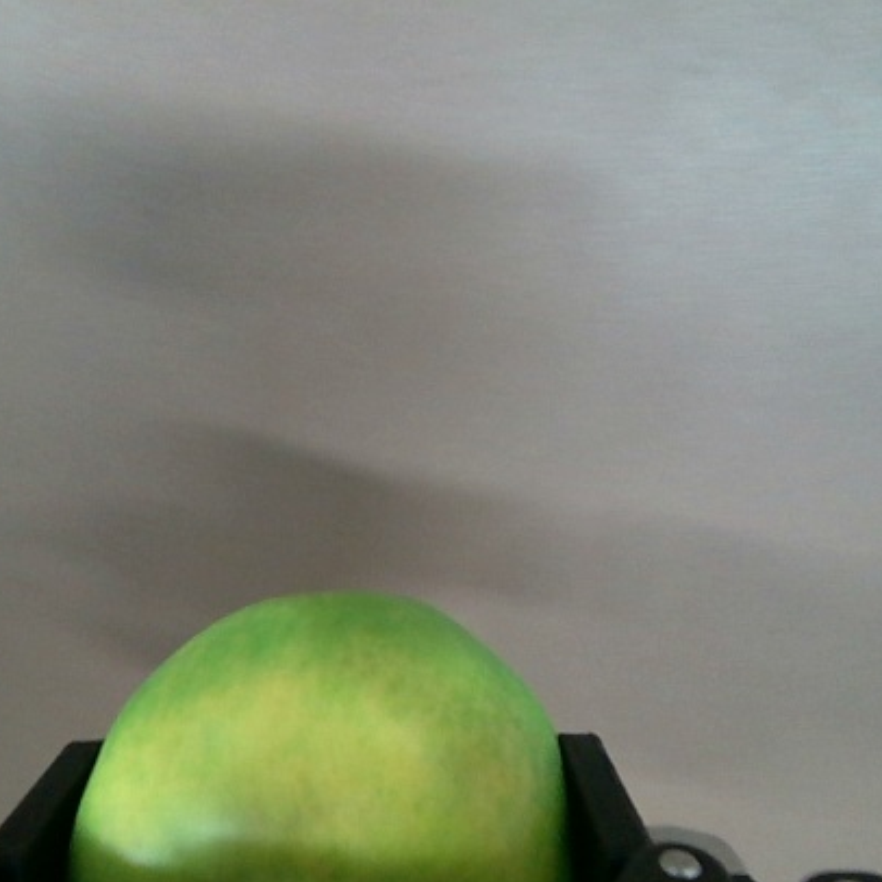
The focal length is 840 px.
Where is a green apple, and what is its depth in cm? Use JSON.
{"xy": [329, 787], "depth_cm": 11.3}
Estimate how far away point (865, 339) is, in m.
0.209
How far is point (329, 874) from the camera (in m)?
0.111
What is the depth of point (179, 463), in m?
0.244
